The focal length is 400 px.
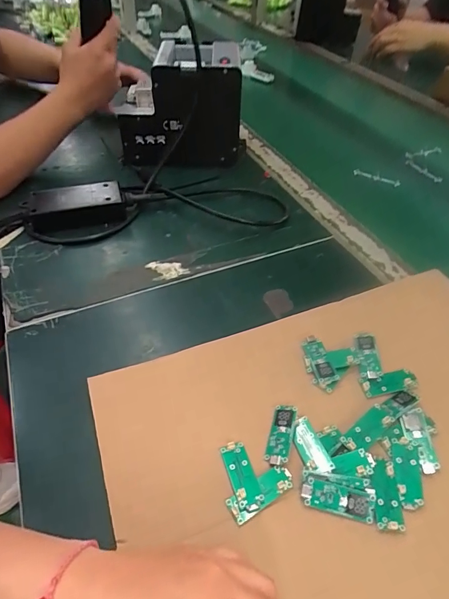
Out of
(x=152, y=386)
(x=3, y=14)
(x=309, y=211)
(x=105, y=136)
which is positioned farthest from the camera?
(x=3, y=14)

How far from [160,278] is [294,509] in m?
0.28

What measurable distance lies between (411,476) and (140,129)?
0.56m

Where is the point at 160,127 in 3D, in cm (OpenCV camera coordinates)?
(-9.4, -25.4, 58.6)

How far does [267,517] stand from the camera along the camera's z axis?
0.28 m

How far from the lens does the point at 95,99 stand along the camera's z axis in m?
0.60

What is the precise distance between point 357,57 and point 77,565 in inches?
59.04

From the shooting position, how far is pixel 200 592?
195 mm

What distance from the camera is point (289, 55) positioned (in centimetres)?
120.4

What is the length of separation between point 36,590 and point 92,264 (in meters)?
0.33

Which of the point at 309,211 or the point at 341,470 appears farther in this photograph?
the point at 309,211

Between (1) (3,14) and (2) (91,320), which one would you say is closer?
(2) (91,320)

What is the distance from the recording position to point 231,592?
20.4 centimetres

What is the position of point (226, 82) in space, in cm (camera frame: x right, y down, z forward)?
(0.3, -30.3, 55.5)

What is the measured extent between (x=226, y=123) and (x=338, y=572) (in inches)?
22.09

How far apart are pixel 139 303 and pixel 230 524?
0.792ft

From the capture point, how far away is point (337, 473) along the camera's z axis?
0.29m

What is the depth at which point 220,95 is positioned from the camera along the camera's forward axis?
56.3 centimetres

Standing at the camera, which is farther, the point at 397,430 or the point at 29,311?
the point at 29,311

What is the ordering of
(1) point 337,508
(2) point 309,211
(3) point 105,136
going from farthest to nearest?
(3) point 105,136, (2) point 309,211, (1) point 337,508

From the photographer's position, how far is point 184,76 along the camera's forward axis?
53.8 cm

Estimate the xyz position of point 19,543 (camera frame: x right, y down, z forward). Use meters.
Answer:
(-0.119, 0.141, 0.230)

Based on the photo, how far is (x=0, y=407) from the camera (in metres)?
0.92
